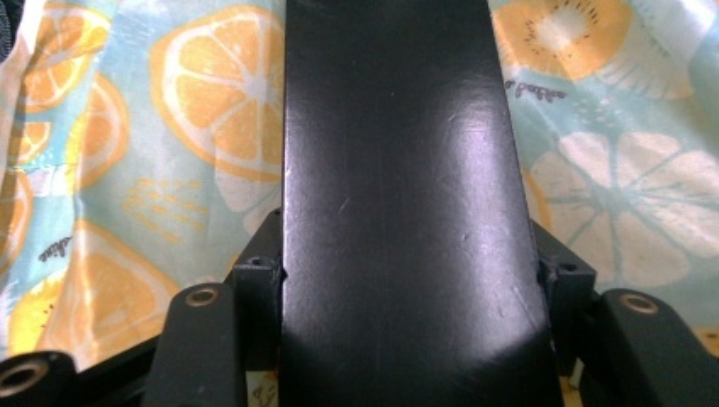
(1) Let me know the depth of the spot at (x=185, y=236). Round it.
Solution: ~13 centimetres
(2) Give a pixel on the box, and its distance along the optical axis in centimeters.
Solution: (x=399, y=170), 8 centimetres
